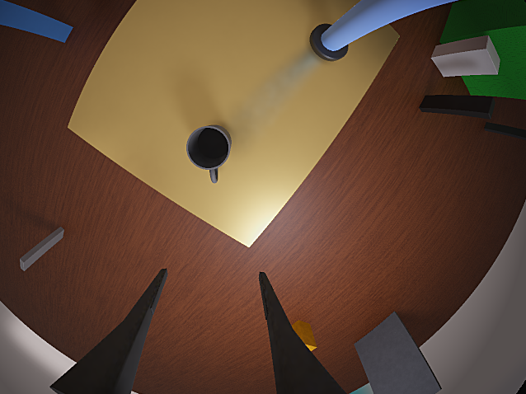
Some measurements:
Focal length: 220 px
- fingertip line-up move for the mug (centimetres; count right and up as positive): [-3, 4]
- distance camera to the mug (centimetres): 46
- Wrist image vertical direction from the gripper axis for the spot at pixel (152, 77): up
- fingers-to-spot at pixel (285, 94) vertical offset, gripper frame (centimetres; positive means up): 16
- TCP move to the spot at pixel (186, 82) (L/R, U/D, F/B) (centimetres; count right and up and forward as positive): [-8, 19, 36]
